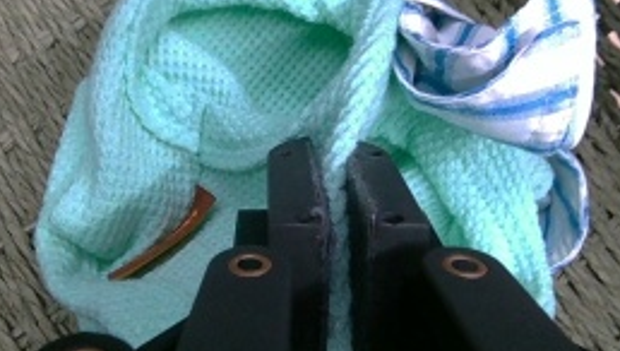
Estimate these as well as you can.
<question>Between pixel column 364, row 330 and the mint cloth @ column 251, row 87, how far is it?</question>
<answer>roughly 3.1 inches</answer>
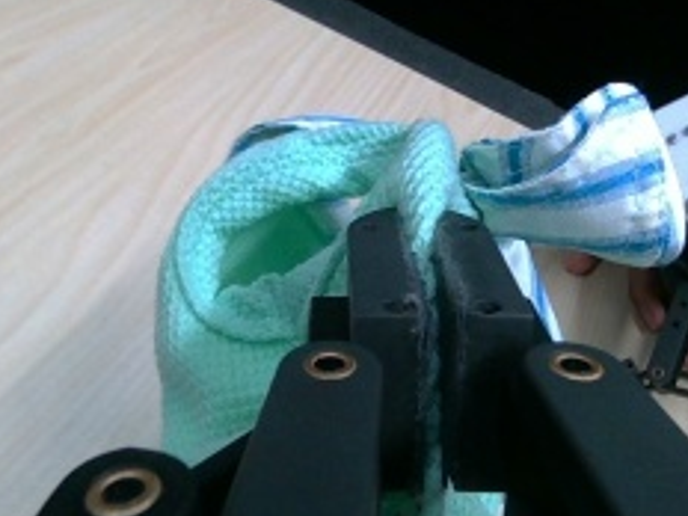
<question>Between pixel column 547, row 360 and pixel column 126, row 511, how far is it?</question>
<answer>roughly 1.8 inches</answer>
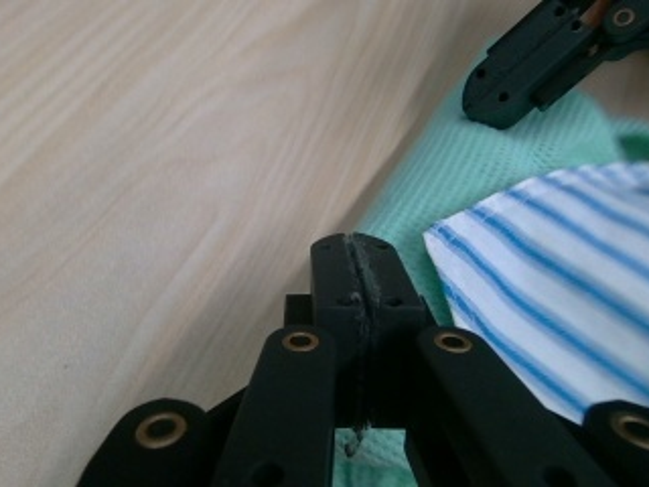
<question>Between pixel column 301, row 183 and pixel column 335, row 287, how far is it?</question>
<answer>roughly 3.0 inches</answer>
